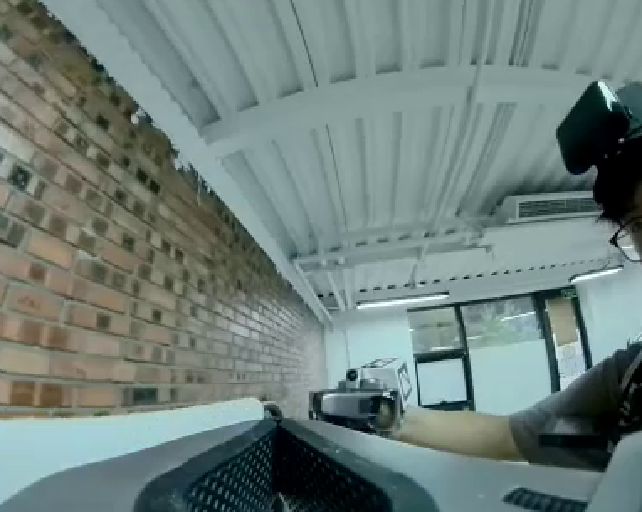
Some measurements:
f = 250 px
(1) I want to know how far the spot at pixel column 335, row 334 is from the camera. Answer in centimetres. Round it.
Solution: Looks like 391 cm.
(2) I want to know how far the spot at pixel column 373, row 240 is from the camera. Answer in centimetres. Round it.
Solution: Estimated at 265 cm.
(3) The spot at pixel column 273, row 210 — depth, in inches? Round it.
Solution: 84 in, roughly.
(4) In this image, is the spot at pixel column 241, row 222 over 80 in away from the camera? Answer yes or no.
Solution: No
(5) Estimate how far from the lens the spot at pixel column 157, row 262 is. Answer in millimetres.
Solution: It's 700 mm away.
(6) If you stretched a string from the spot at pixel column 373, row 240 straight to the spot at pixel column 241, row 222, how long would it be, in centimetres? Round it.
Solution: About 157 cm apart.
